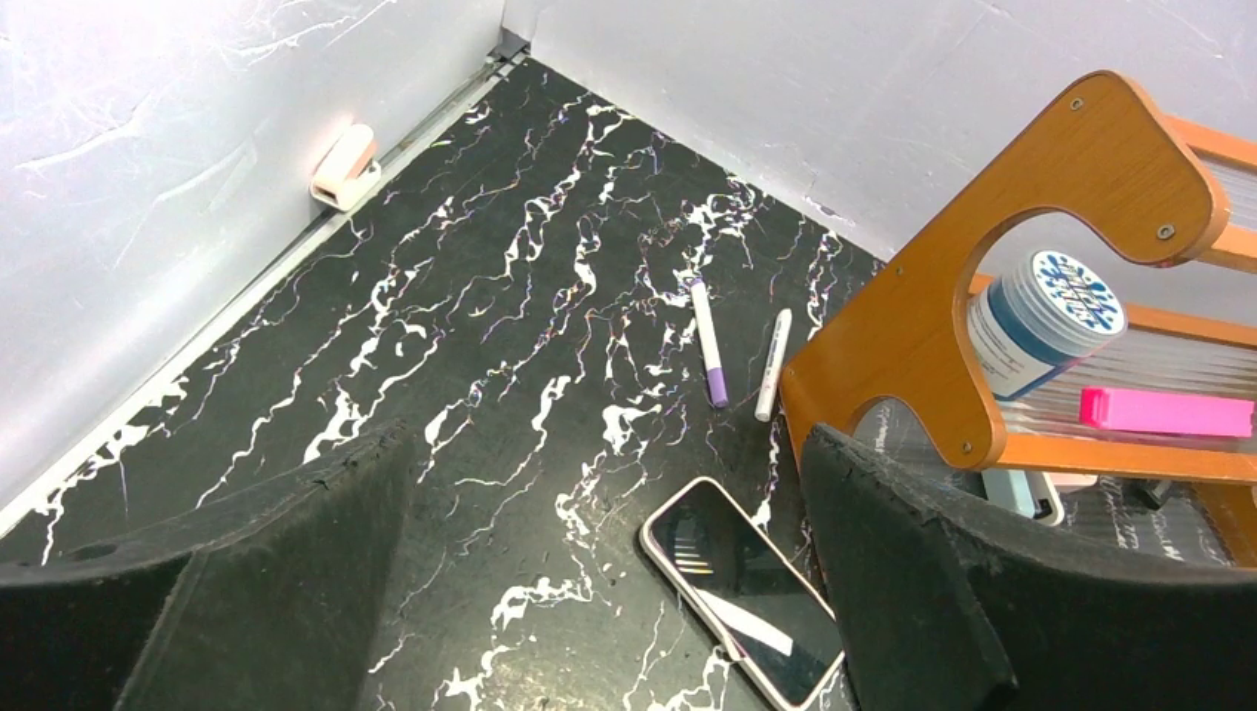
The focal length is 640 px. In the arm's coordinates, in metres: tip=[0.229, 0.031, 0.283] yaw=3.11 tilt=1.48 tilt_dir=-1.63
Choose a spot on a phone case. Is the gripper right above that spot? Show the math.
Phone case: at (652, 548)
Going straight down, the gripper lands at: (456, 645)
Error right in the picture ≈ 0.117 m
Error up in the picture ≈ 0.066 m
Picture right, in the arm's axes = (cos(yaw), sin(yaw)) = (cos(3.11), sin(3.11)) = (-1.000, 0.032)
Picture up, in the arm's axes = (-sin(yaw), cos(yaw)) = (-0.032, -1.000)
Move = error right · picture right + error up · picture up = 0.117 · (-1.000, 0.032) + 0.066 · (-0.032, -1.000) = (-0.119, -0.062) m
Goal = tip + move = (0.229, 0.031) + (-0.119, -0.062) = (0.110, -0.031) m
Distance to move = √((-0.119)² + (-0.062)²) = 0.134 m
Lined up (within 0.02 m)? 0.134 ≥ 0.02, so no
